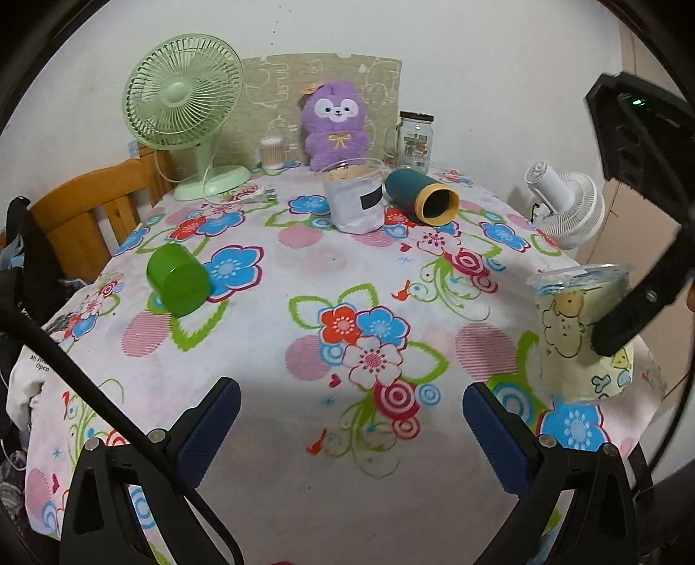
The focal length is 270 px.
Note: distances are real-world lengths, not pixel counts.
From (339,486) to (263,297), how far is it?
0.164m

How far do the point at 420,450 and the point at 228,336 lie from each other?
16.0 cm

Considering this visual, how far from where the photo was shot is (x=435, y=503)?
110mm

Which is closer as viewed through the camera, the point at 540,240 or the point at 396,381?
the point at 396,381

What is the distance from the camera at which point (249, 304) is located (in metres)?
0.220

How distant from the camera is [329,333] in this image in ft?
0.656

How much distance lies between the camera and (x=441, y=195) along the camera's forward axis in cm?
34.8

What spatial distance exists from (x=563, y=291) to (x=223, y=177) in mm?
562

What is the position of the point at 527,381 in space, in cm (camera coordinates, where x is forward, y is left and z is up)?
(16.6, -13.6, -6.0)

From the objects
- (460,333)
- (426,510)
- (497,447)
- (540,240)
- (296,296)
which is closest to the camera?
(497,447)

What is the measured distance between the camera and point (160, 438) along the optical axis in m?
0.061

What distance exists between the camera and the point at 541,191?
1.919 ft

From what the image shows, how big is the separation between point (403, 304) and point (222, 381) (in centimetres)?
16.2

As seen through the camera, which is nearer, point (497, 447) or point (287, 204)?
point (497, 447)

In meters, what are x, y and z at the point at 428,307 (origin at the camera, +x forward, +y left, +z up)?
(0.224, -0.068, -0.003)

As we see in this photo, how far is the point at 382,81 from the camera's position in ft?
1.552

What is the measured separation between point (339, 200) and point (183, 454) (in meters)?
0.270

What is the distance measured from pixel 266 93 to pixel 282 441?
65.4 cm

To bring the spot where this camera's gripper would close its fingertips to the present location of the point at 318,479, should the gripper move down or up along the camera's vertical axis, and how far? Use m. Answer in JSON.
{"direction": "down", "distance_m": 0.061}

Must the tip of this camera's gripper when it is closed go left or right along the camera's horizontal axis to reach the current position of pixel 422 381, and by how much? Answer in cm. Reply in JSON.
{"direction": "right", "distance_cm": 4.9}

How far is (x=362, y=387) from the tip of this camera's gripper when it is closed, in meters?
0.042

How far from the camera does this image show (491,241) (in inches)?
12.64

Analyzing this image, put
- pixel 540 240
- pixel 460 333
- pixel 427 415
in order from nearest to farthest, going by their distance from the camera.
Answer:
pixel 427 415
pixel 460 333
pixel 540 240

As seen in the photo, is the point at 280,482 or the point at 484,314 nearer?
the point at 280,482

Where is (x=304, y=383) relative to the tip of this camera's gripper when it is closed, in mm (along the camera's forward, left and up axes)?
(37, 30, -18)

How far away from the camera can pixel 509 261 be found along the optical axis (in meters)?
0.287

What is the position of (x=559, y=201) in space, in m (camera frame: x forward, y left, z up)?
(0.569, -0.622, 0.301)
